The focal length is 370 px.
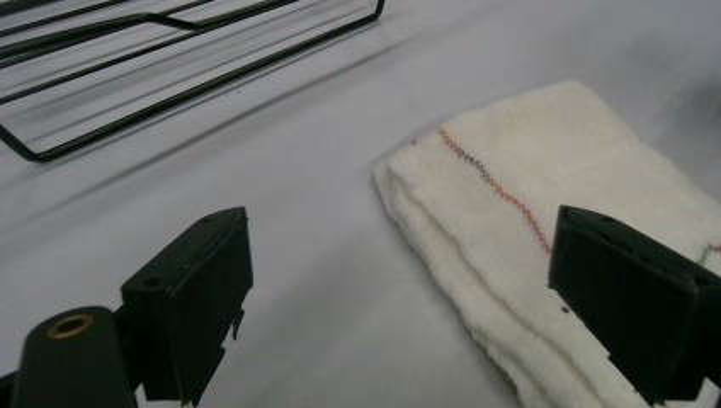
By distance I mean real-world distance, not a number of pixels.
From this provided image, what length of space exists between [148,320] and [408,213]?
11.0cm

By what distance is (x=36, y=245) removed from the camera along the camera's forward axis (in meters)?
0.140

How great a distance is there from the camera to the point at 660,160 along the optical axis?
18.0cm

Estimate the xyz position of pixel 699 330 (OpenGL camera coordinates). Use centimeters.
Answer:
(5.6, -2.1, -6.1)

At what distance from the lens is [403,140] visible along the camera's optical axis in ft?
0.616

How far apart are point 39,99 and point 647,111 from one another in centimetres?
33.0

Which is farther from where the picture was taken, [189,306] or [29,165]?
[29,165]

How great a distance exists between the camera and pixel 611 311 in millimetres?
76

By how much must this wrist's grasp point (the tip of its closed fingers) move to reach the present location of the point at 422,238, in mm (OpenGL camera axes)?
(16, -7, -38)

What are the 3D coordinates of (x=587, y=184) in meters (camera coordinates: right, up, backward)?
(0.102, 0.009, -0.165)

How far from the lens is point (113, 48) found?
0.641ft

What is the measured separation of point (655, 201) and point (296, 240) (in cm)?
16.2

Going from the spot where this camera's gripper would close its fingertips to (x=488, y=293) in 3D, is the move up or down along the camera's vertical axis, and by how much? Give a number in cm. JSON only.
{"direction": "down", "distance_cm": 2.6}

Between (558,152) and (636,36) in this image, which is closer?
(558,152)

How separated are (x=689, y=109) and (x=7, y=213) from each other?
0.360 metres

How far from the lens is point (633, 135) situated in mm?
187

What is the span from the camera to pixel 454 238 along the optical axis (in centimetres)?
14.7

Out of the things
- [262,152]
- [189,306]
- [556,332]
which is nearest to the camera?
[189,306]

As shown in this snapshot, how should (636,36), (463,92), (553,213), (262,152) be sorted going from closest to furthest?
(553,213) < (262,152) < (463,92) < (636,36)

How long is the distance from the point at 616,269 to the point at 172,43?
0.226 metres

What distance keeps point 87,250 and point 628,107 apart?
29.1 centimetres

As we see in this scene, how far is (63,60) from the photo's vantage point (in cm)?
18.7

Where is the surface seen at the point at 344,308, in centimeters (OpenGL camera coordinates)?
(-0.6, -4.0, -14.2)

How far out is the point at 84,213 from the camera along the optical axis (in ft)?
0.487

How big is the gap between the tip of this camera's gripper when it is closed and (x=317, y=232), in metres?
0.052

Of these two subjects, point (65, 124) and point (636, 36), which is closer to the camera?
point (65, 124)

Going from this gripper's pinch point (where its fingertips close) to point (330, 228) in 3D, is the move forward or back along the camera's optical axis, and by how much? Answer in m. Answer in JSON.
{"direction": "forward", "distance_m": 0.045}
